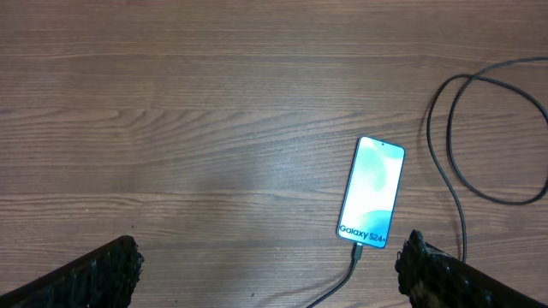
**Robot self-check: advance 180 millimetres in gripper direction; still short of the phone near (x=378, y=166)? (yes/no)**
yes

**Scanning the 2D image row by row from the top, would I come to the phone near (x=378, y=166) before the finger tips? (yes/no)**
Yes.

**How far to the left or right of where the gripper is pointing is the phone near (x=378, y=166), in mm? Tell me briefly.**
157 millimetres right, approximately.

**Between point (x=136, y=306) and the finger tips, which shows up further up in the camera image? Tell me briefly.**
The finger tips are further up in the camera image.

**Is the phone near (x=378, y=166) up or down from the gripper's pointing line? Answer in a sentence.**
You'd move down.

